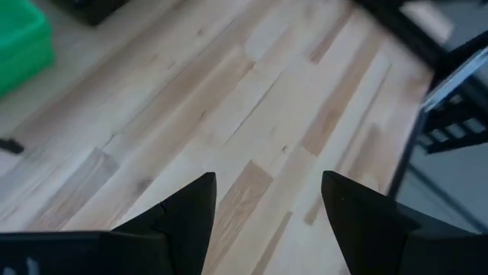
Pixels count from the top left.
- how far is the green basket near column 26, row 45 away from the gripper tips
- Around 26.6 centimeters, I'd say.
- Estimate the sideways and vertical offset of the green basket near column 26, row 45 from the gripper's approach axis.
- Move 21.5 centimeters left and 6.0 centimeters up.
